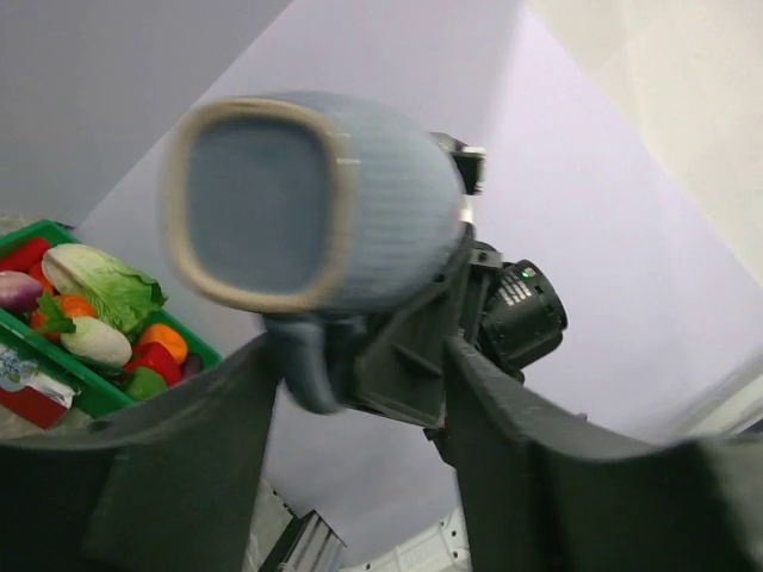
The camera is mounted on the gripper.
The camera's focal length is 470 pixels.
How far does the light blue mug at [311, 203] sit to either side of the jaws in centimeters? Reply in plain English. Lining my fingers up with the light blue mug takes a sideways move of 0.7 cm to the left.
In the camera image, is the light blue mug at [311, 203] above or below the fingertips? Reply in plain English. In the camera image, the light blue mug at [311, 203] is above the fingertips.
